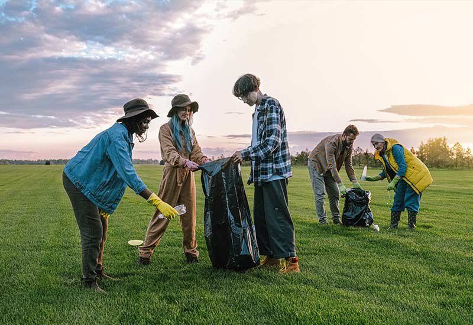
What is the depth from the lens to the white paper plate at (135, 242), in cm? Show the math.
Opposite edges: (127, 242), (143, 242)
Real size across the line of sight ≈ 22.5 cm
Size in the image = 143 - 127 = 16 px
Focal length ≈ 400 px
Depth = focal length * real size / size in the image = 400 * 22.5 / 16 = 562.5 cm
